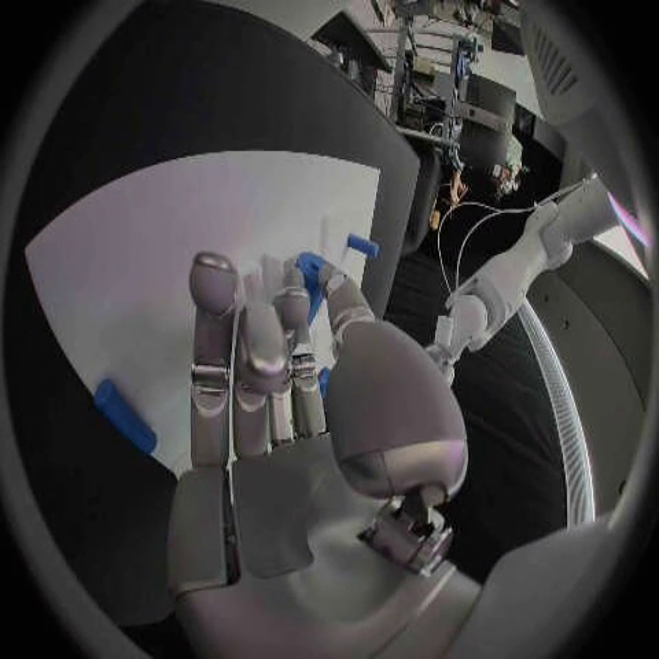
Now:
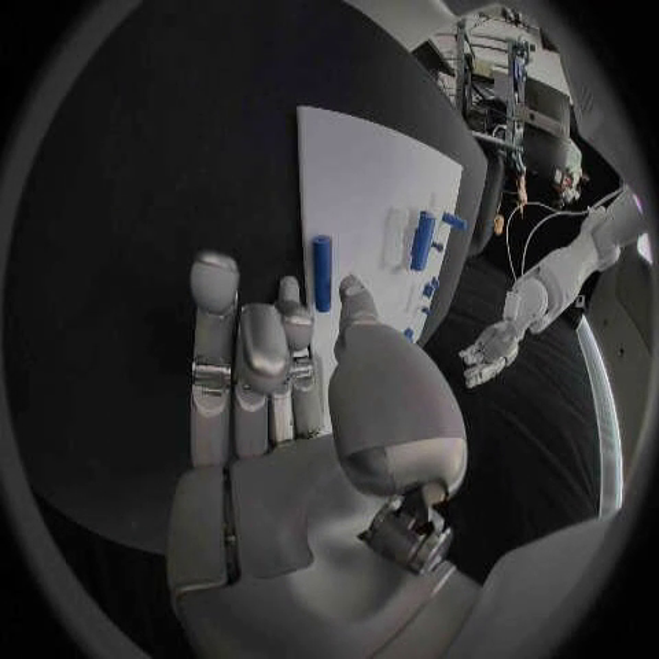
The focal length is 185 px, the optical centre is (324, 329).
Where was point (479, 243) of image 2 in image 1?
[414, 241]
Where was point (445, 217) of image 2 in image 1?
[352, 243]
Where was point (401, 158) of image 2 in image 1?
[238, 190]
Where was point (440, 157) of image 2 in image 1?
[334, 163]
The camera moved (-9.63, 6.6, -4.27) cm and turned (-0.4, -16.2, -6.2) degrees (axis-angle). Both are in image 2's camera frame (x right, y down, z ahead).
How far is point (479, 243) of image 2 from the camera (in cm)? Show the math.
Same point in image 1: (414, 241)
Lens distortion: too large to triangulate
Estimated depth ≈ 107.0 cm
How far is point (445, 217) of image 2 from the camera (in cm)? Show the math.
Same point in image 1: (352, 243)
Lens distortion: too large to triangulate
Estimated depth ≈ 24.9 cm
